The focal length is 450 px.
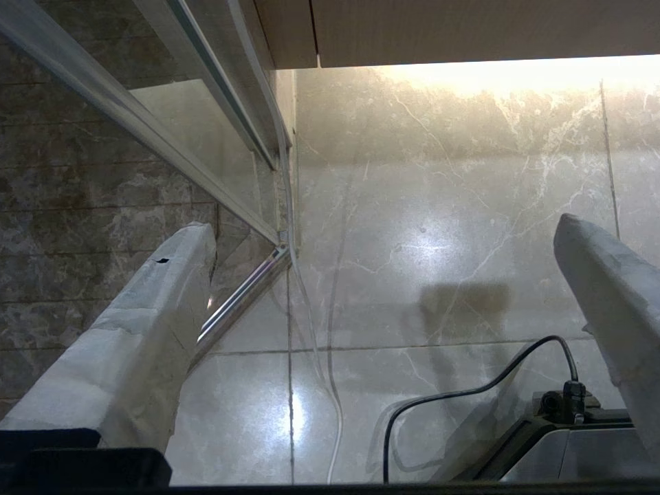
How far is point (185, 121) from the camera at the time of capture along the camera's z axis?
1.115 feet

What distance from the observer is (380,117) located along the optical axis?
0.855 meters

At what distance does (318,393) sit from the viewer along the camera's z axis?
787 mm

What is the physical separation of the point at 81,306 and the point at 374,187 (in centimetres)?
56.0

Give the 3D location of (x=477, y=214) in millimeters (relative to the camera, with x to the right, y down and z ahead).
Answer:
(269, -60, 821)

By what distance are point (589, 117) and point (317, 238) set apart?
559 millimetres

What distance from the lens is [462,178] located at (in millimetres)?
832

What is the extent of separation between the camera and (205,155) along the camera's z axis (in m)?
0.387

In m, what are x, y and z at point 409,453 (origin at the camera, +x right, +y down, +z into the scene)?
(0.136, 0.352, 0.765)

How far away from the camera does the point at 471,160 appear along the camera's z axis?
83.5 cm

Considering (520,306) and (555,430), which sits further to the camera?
(520,306)

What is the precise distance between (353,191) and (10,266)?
24.82 inches

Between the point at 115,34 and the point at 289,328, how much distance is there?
0.614 m

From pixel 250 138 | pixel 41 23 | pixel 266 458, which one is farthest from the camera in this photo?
pixel 266 458

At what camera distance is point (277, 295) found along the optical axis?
0.815m

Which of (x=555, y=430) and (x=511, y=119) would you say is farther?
(x=511, y=119)

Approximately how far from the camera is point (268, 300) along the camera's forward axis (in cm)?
81.4
